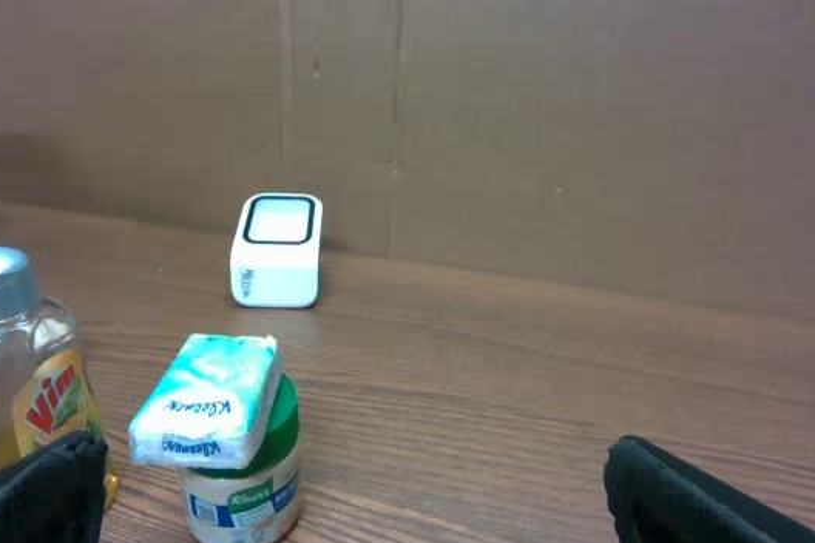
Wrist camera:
[request] lateral offset of the teal-and-white soft packet located at (x=207, y=397) from the gripper fingers? Answer in cm. Round it. Number only. Positive means left.
[reply] 7
[request] Is the green lid located at (x=284, y=423) at a distance of less than 13 cm from the tips of the gripper fingers? Reply YES or NO.
[reply] NO
[request] what depth is the teal-and-white soft packet located at (x=207, y=397) at
Answer in cm. Round it. Number only.
[reply] 22
